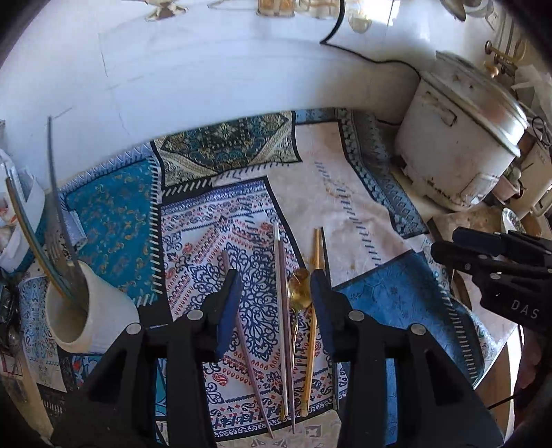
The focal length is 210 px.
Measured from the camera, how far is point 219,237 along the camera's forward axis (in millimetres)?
267

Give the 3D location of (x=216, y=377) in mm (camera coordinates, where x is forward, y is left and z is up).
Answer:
(176, 65, -167)

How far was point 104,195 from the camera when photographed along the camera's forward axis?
0.29 metres

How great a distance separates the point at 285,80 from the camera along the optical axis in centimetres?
28.4

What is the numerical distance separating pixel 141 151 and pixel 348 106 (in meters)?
0.39

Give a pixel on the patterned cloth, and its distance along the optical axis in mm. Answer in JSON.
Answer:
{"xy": [348, 192], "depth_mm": 317}

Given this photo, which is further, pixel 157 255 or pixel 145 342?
pixel 157 255

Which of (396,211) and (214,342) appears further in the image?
(396,211)

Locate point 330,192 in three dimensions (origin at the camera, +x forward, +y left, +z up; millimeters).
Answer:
(318, -83, 45)

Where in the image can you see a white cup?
(88,316)

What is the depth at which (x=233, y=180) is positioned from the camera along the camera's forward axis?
31.9 centimetres

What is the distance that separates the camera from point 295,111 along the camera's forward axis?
333mm

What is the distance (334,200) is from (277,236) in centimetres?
11.0

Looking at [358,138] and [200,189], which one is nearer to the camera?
[200,189]

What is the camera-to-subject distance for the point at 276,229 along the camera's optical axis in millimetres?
275

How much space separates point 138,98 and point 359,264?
39.8 cm

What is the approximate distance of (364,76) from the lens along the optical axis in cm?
29.9

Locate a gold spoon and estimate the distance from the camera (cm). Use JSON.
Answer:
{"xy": [299, 293], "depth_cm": 22.8}

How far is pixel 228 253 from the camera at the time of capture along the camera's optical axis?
0.851 ft

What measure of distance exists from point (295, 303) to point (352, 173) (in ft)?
0.83
